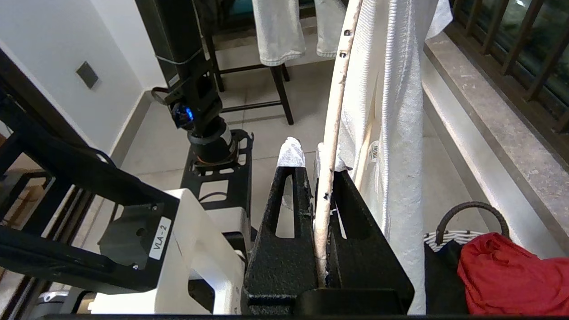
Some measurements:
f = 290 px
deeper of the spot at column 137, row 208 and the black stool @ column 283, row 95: black stool @ column 283, row 95
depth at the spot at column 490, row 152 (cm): 87
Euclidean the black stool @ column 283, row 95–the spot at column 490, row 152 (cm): 82
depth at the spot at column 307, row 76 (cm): 168
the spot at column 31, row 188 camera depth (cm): 133
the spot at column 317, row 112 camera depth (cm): 146
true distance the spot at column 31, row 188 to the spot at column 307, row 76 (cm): 148
